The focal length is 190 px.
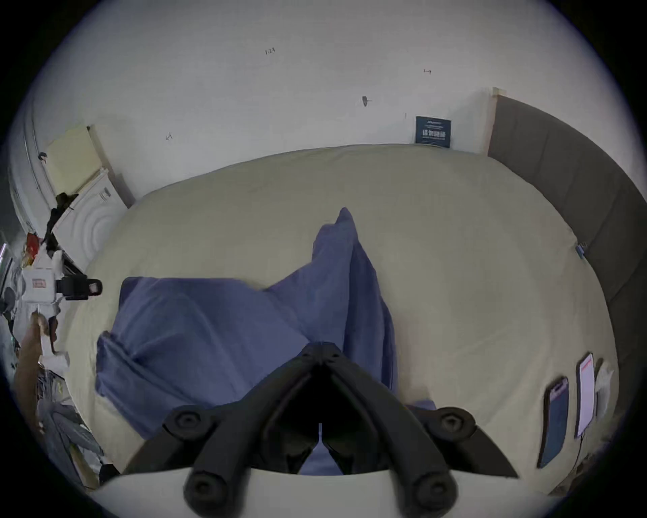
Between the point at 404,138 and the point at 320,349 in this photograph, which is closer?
the point at 320,349

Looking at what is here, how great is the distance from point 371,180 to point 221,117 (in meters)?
0.738

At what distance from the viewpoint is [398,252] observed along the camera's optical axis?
29.2cm

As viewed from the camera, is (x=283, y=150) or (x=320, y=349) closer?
(x=320, y=349)

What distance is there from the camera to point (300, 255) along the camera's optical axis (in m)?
0.316

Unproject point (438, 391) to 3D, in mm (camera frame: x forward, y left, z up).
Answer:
(157, -129, -149)

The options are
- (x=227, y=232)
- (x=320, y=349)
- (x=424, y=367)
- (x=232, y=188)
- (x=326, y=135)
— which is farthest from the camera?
(x=326, y=135)

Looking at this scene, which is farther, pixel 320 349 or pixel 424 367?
pixel 424 367

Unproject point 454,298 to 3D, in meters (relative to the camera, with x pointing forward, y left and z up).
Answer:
(0.225, -0.183, -0.054)

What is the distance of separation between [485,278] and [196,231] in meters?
0.617

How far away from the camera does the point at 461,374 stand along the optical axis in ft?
0.528

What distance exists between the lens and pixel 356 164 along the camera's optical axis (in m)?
0.538

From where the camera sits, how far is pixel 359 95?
1.864 ft

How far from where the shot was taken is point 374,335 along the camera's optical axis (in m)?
0.192

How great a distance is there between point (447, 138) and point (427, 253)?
0.759 m

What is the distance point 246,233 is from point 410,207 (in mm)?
347

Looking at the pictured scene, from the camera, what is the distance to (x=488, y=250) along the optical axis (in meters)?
0.261

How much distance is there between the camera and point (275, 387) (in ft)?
0.204

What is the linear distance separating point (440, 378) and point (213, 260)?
1.351 ft

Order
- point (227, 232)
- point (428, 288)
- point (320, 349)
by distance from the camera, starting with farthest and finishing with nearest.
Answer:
point (227, 232) > point (428, 288) > point (320, 349)

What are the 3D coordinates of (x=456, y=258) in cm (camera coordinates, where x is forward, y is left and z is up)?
(26.6, -21.7, 0.2)

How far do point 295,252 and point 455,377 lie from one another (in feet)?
0.981

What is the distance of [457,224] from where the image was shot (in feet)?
1.027
